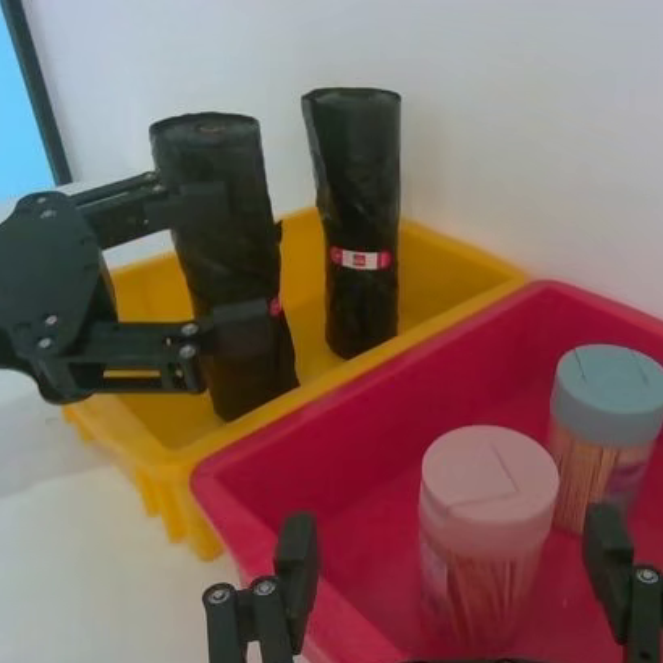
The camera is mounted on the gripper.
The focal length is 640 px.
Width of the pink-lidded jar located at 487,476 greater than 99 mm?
Nope

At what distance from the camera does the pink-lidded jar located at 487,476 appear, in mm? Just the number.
219

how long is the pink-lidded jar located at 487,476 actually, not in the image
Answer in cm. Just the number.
8

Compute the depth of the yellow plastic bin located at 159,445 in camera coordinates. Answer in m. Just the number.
0.25

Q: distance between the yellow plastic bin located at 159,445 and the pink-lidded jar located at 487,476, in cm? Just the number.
13

